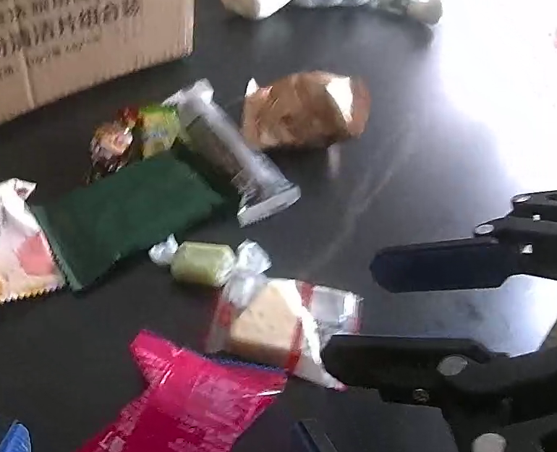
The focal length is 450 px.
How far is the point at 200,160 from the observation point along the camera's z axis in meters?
0.23

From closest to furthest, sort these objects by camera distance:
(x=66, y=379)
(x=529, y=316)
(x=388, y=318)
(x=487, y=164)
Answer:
(x=66, y=379) → (x=388, y=318) → (x=529, y=316) → (x=487, y=164)

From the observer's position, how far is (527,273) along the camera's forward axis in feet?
0.47

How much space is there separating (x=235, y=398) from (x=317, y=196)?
13.6 cm

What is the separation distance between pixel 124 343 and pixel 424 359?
11.6 centimetres

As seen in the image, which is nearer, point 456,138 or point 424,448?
point 424,448

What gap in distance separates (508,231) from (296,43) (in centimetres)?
29.2

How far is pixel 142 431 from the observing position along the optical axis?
4.79 inches

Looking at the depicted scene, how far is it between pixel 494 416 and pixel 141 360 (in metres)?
0.11

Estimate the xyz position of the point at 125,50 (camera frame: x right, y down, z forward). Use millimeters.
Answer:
(-95, -123, 273)

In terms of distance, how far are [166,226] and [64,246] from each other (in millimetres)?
48

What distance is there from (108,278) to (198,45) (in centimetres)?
23.8

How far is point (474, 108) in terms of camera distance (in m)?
0.39

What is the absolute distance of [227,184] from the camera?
22.7cm

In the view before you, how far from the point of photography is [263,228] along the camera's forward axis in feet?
0.73

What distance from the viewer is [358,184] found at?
263 millimetres

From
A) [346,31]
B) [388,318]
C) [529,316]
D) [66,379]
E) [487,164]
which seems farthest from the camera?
[346,31]

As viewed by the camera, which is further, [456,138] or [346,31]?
[346,31]

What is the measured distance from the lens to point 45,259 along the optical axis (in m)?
0.17

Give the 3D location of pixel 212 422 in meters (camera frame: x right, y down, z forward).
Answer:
(-0.019, 0.061, 0.128)

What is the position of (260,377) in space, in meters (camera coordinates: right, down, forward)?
(-0.005, 0.054, 0.153)

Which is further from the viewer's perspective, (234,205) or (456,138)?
(456,138)

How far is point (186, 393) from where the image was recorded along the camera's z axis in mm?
131
